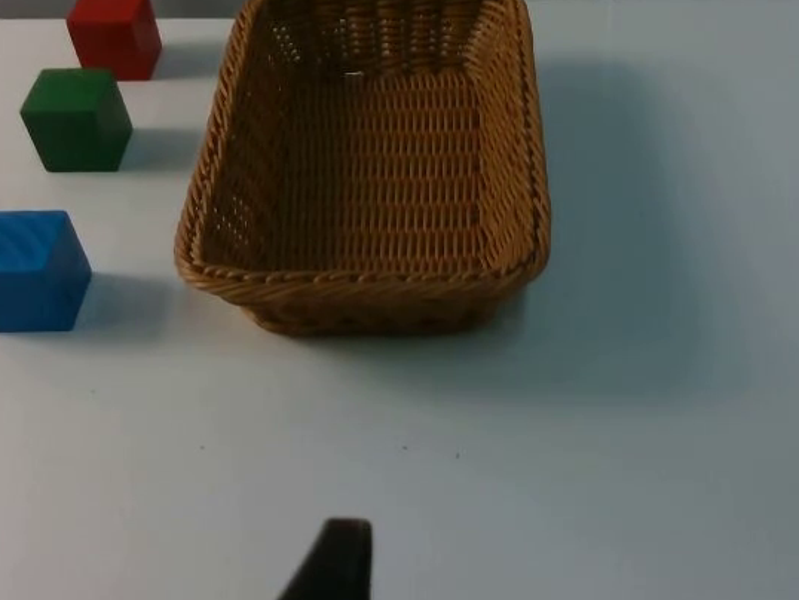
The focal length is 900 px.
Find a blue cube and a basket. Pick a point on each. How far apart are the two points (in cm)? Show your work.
Blue cube: at (23, 271), depth ~ 49.4 cm
Basket: at (372, 155), depth ~ 62.0 cm
Offset across the image ~ 20.5 cm
Depth offset = 62.0 - 49.4 = 12.6 cm
Straight-line distance = sqrt(offset across the image**2 + depth offset**2) = sqrt(20.5**2 + 12.6**2) = 24.1 cm
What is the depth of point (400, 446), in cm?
46.9
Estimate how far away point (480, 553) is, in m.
0.43
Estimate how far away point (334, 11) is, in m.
0.65
